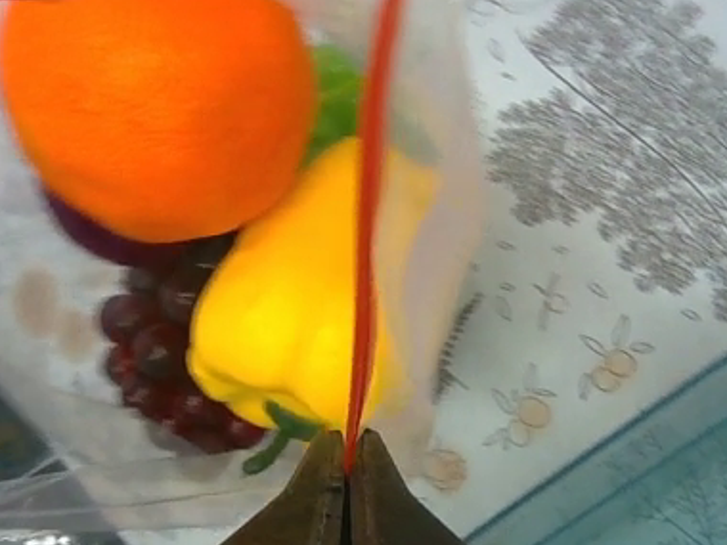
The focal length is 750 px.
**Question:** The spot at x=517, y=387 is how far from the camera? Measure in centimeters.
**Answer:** Estimated at 28.2 centimeters.

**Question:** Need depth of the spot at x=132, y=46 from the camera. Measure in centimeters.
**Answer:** Maybe 16.2 centimeters.

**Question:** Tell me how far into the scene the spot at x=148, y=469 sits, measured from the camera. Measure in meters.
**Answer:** I'd say 0.381 meters.

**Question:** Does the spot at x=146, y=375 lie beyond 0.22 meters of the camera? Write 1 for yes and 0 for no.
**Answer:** 1

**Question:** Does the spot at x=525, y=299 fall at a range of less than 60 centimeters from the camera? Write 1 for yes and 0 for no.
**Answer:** 1

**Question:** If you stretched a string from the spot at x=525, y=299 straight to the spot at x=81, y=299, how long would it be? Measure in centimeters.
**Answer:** Around 24.9 centimeters.

